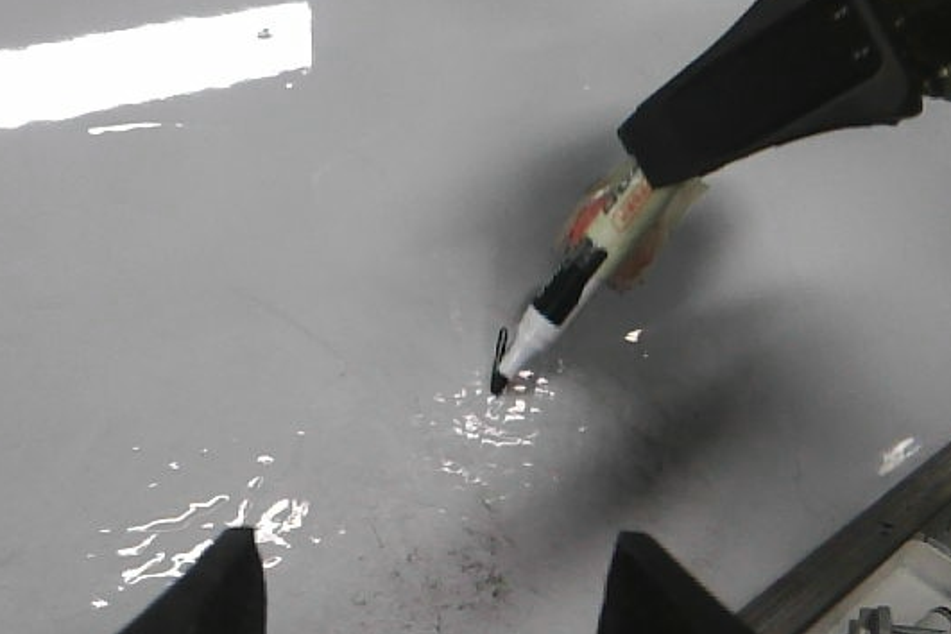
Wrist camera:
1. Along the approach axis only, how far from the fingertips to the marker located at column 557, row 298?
roughly 6.6 inches
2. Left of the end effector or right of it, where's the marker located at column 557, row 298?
right
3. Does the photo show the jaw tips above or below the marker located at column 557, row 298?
below
